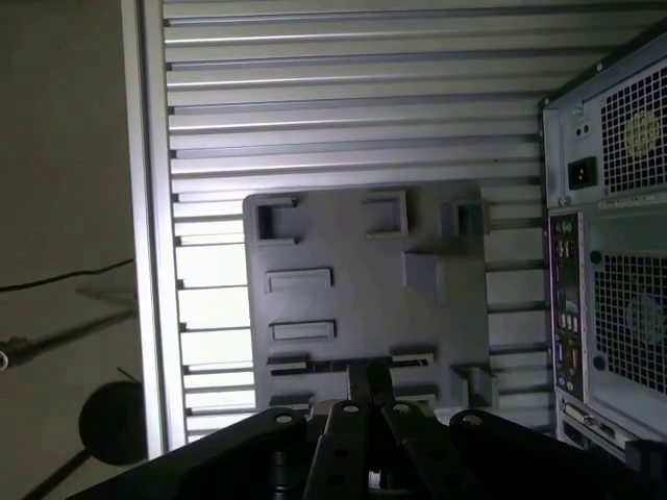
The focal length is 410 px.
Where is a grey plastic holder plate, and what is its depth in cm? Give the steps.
Position in the image: (369, 281)
Opposite edges: (250, 307), (485, 292)
Span in pixels = sqrt((485 - 250)^2 + (307 - 292)^2) = 235 px
Physical span: about 21.5 cm
Distance from the camera = focal length * physical span / span in pixels = 410 * 21.5 / 235 = 37.5 cm
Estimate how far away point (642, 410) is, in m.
0.274
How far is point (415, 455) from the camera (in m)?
0.089
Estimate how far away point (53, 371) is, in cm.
118.2
